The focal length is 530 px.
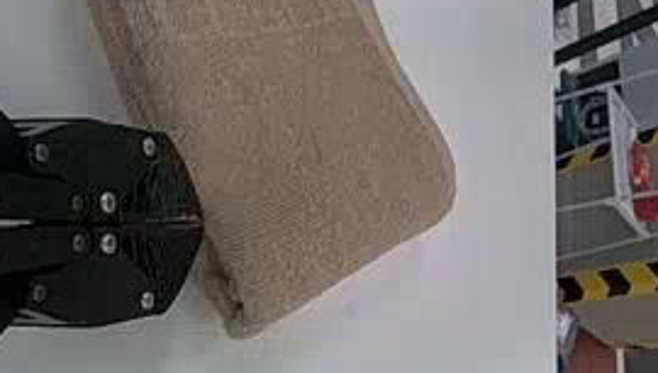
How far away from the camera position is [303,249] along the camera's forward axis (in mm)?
264

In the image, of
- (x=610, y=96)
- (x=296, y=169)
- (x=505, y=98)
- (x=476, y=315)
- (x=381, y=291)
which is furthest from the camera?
(x=610, y=96)

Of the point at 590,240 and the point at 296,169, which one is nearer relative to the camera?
the point at 296,169

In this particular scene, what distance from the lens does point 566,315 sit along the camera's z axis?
1974 millimetres

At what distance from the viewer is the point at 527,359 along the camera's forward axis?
0.412 m

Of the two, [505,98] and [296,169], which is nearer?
[296,169]

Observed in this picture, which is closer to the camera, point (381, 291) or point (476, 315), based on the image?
point (381, 291)

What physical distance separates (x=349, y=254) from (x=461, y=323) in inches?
5.24

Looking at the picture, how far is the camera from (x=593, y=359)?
2.450 meters

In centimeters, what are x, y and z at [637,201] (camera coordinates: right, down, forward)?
(115.2, 5.2, 187.2)

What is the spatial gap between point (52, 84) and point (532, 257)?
39.1 cm

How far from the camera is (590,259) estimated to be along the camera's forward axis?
6.795 feet

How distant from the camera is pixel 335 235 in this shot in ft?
0.916

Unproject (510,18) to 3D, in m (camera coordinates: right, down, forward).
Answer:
(0.197, -0.182, 0.567)

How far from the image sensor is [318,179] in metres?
0.281

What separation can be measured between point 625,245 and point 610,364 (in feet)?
3.150

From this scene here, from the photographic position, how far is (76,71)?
0.236 m

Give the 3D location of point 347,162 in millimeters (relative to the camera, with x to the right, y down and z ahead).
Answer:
(11, -13, 298)

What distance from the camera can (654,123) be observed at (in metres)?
2.209

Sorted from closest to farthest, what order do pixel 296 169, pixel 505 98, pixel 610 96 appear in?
pixel 296 169 < pixel 505 98 < pixel 610 96

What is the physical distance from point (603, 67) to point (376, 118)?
266.9 centimetres

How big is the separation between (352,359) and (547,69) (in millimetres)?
458

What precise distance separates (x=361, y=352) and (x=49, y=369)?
15.8 centimetres
